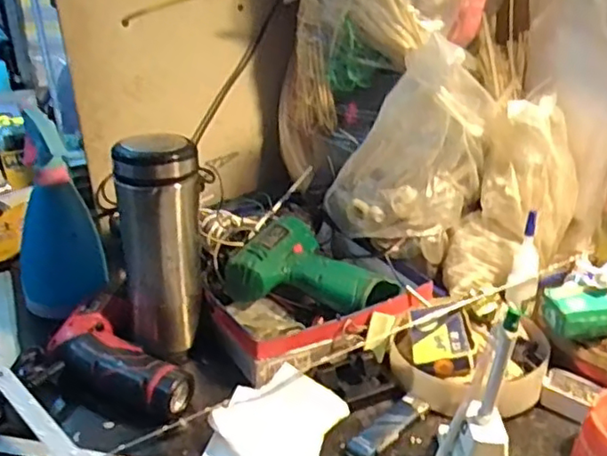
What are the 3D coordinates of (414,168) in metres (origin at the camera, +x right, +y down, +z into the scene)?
(0.109, -0.058, 0.618)

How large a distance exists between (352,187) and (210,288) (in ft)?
0.59

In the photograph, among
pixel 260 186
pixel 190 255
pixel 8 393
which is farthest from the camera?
pixel 260 186

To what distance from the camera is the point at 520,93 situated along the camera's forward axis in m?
0.66

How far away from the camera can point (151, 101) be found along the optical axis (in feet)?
2.42

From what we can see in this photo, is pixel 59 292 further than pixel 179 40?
No

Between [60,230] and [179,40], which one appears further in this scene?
[179,40]

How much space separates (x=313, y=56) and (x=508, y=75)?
22.1 cm

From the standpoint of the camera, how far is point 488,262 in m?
0.61

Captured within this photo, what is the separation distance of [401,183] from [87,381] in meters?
0.34

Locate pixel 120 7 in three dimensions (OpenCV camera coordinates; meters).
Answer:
(-0.198, -0.238, 0.676)

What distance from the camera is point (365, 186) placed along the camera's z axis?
649mm

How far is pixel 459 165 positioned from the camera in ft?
1.99

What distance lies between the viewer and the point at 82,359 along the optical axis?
0.53 metres

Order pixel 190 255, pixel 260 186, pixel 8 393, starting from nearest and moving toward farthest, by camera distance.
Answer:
pixel 8 393, pixel 190 255, pixel 260 186

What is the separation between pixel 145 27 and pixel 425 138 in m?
0.34

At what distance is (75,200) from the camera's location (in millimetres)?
629

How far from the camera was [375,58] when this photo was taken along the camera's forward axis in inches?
27.17

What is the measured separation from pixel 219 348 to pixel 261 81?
388mm

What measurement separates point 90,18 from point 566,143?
508 mm

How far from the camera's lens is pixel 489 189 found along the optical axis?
607 mm

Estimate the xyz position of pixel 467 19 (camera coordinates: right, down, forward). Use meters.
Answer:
(0.174, -0.222, 0.664)

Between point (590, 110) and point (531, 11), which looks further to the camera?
point (531, 11)
